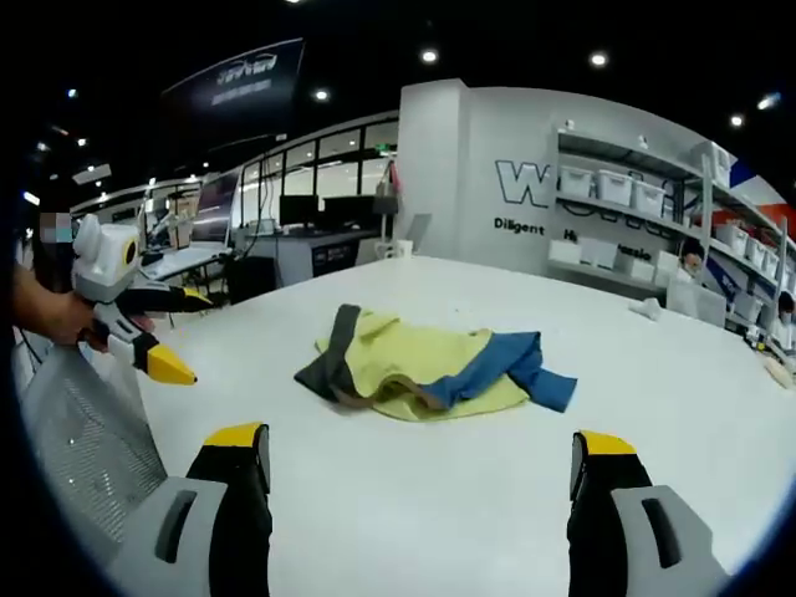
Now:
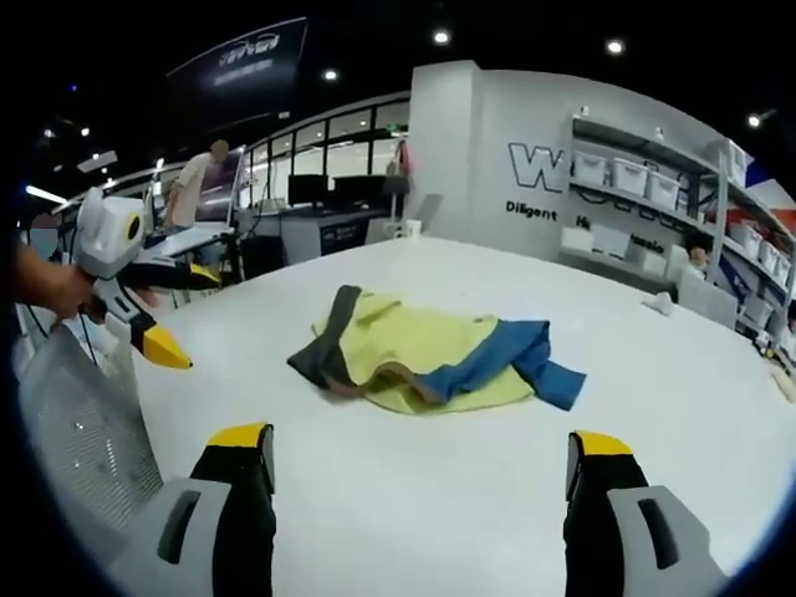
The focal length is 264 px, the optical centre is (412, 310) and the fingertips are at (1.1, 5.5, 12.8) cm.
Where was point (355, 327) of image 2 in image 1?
[358, 343]
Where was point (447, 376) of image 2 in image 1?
[447, 385]
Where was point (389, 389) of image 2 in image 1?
[395, 399]
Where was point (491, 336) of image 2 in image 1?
[487, 348]
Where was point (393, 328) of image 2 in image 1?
[395, 344]
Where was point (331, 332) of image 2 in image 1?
[335, 349]
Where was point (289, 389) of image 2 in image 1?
[297, 403]
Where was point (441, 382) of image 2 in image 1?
[443, 391]
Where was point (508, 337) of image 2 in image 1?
[502, 348]
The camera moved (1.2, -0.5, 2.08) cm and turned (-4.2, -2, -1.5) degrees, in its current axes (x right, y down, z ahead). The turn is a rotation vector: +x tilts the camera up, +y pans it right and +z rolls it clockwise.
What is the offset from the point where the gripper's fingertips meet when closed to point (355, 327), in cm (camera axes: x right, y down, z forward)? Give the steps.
Same point in image 1: (358, 343)
Lens distortion: small
Corrected for the turn = (358, 343) rotated by (4.2, 2, 1.5) degrees = (367, 322)
Disparity in x = 367 - 355 = 12 px
Pixels from centre = 367 - 412 = -45 px
Depth = (focal length * move right - pixels from centre * move ahead) / disparity = (264 * 1.2 - (-45) * 2.08) / 12 = (316.8 - (-93.6)) / 12 = 410.4 / 12 = 34.2 cm
Right of the camera ≈ -7.6 cm
Down from the camera ≈ 2.2 cm
From the fingertips = (right, down, depth) - fingertips = (-7.6, 2.2, 34.2) - (1.1, 5.5, 12.8) = (-8.7, -3.3, 21.4) cm
Is that point where the fingertips would close? no
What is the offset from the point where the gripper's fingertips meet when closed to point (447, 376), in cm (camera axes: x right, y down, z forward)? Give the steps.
Same point in image 1: (447, 385)
Lens distortion: too large to triangulate
Depth by eye ≈ 28.9 cm
Right of the camera ≈ 3.9 cm
Down from the camera ≈ 7.4 cm
From the fingertips = (right, down, depth) - fingertips = (3.9, 7.4, 28.9) - (1.1, 5.5, 12.8) = (2.8, 1.9, 16.1) cm
Is that point where the fingertips would close? no
